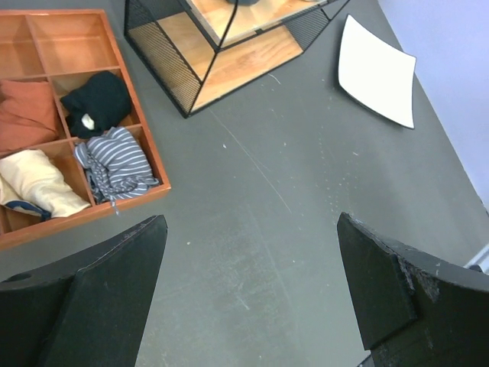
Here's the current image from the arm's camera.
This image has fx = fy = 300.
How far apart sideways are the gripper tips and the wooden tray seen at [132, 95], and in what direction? 6.0 inches to the left
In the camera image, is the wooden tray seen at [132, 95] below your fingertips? No
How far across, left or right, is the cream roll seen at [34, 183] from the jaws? 9.0 inches to the left
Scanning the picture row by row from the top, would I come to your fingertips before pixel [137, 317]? Yes
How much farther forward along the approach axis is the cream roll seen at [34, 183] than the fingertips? About 4.6 inches
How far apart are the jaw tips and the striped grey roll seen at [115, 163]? About 9.9 inches
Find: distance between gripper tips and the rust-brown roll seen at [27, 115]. About 12.8 inches
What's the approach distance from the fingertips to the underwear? About 8.7 inches
